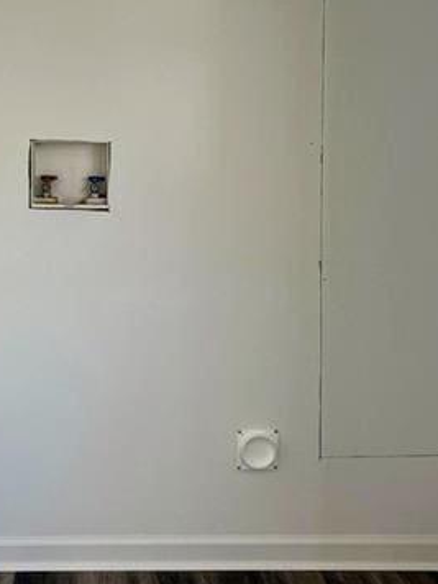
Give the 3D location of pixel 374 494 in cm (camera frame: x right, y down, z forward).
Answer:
(50, 65, 290)

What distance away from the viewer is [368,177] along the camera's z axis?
2723mm

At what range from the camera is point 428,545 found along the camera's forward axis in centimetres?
294

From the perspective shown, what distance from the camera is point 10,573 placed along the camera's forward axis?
2.74 metres

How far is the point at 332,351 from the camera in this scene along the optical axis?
279 centimetres

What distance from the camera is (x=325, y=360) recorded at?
9.17ft

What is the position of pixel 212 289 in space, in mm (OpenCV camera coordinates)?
(-24, -11, 2709)

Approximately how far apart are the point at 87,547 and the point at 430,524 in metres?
1.12

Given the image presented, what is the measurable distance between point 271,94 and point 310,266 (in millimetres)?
558

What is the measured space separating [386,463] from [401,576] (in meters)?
0.36

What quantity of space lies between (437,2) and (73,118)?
3.92 ft

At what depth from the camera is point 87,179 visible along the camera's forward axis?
8.62 feet

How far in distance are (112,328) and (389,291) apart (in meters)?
0.89

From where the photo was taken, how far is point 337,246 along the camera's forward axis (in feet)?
9.00

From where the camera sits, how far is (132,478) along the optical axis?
2.78 meters

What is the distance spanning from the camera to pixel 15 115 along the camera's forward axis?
2541 mm

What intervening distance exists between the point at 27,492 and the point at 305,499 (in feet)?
2.96

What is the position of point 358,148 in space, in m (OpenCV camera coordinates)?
(0.44, -0.46, 2.70)
